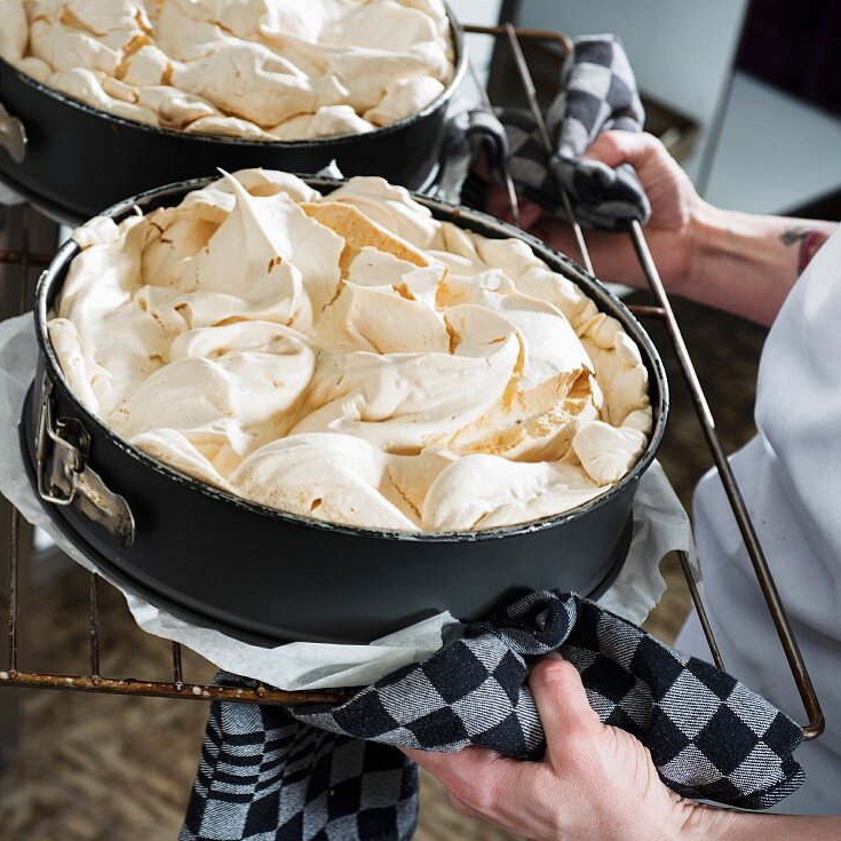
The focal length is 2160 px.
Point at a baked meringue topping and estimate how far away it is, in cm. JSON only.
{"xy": [351, 356], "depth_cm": 96.1}
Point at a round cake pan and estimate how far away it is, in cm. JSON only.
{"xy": [290, 549], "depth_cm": 88.7}
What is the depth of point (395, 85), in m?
1.122
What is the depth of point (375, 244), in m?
1.020
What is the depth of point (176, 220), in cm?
102.5
